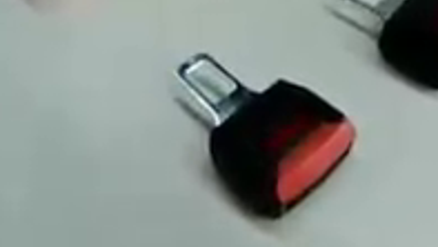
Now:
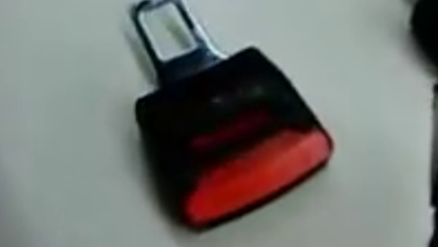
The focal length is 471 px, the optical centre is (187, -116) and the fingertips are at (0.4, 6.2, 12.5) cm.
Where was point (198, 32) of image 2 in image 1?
[235, 76]
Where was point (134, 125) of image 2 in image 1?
[206, 153]
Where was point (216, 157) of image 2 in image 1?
[283, 154]
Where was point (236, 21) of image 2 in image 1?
[253, 68]
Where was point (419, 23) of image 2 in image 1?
[384, 48]
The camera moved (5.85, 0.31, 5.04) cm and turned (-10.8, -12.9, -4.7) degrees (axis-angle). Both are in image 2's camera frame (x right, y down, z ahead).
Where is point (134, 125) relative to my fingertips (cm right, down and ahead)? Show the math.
Match in image 1: (206, 153)
Lens distortion: large, but it mostly cancels out here
With the camera's turn undone = (206, 153) rotated by (10.8, 12.9, 4.7) degrees = (291, 56)
Parallax in x = 291 − 134 = 157 px
Pixels from centre = 291 − 187 = 104 px
Depth = (focal length × move right − pixels from centre × move ahead) ÷ parallax = (471 × 5.85 − 104 × 5.04) ÷ 157 = (2755.35 − 524.16) ÷ 157 = 2231.19 ÷ 157 = 14.2 cm
Right of the camera ≈ -1.8 cm
Down from the camera ≈ 8.0 cm
Offset = (right, down, depth) − fingertips = (-1.8, 8.0, 14.2) − (0.4, 6.2, 12.5) = (-2.2, 1.8, 1.7) cm
Between the fingers? no
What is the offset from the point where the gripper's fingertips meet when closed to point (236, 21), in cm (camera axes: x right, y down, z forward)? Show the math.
Match in image 1: (253, 68)
Lens distortion: large, but it mostly cancels out here
With the camera's turn undone = (253, 68) rotated by (10.8, 12.9, 4.7) degrees = (348, -13)
Parallax in x = 348 − 236 = 112 px
Pixels from centre = 348 − 187 = 161 px
Depth = (focal length × move right − pixels from centre × move ahead) ÷ parallax = (471 × 5.85 − 161 × 5.04) ÷ 112 = (2755.35 − 811.44) ÷ 112 = 1943.91 ÷ 112 = 17.4 cm
Right of the camera ≈ 1.9 cm
Down from the camera ≈ 5.2 cm
Offset = (right, down, depth) − fingertips = (1.9, 5.2, 17.4) − (0.4, 6.2, 12.5) = (1.5, -1.0, 4.9) cm
Between the fingers? no
